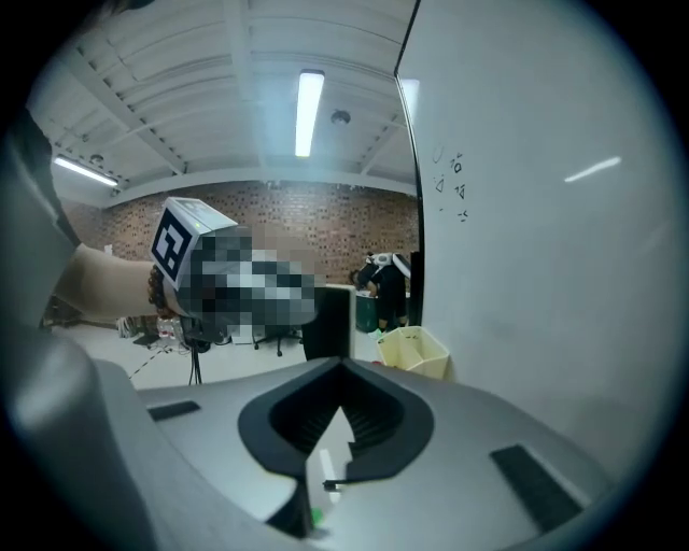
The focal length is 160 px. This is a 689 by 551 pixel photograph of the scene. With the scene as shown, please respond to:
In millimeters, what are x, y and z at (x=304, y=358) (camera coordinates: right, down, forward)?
(-466, 1008, 1743)

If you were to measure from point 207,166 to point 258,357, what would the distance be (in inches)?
123.56

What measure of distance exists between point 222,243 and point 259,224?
2566 mm

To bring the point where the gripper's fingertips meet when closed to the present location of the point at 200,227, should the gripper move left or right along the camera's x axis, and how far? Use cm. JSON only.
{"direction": "left", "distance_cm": 12.1}

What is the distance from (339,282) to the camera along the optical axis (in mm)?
2709

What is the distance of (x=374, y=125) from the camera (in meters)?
1.698

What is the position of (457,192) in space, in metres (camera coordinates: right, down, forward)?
(0.169, -0.121, 0.198)

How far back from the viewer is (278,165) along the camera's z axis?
230.9 cm

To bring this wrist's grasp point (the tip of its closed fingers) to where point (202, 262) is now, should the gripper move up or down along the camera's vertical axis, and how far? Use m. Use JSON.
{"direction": "up", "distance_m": 0.063}

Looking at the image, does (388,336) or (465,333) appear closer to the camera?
(465,333)

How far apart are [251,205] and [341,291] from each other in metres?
2.784

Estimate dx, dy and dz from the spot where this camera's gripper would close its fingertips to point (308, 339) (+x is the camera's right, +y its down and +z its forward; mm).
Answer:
(-28, 12, 43)

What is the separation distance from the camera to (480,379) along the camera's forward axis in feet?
0.486

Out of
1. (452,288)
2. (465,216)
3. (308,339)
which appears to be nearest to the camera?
(308,339)

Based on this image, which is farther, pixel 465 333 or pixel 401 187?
pixel 401 187

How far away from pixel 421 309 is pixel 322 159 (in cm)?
297.5

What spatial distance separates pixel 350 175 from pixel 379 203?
74.1cm

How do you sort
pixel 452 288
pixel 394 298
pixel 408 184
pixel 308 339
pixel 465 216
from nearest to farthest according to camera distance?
pixel 308 339 → pixel 465 216 → pixel 452 288 → pixel 394 298 → pixel 408 184

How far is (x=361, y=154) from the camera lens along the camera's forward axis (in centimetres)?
235.6

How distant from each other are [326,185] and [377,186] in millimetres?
977

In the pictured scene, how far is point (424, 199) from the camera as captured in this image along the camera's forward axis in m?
0.296

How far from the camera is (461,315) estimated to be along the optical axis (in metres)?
0.204

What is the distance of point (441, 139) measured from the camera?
0.662 ft

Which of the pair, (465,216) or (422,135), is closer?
(465,216)

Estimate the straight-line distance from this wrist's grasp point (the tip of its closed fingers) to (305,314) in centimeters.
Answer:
4.4

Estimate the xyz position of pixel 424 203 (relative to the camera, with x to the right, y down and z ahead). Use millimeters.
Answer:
(165, -142, 296)

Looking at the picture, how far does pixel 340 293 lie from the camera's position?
14.1cm
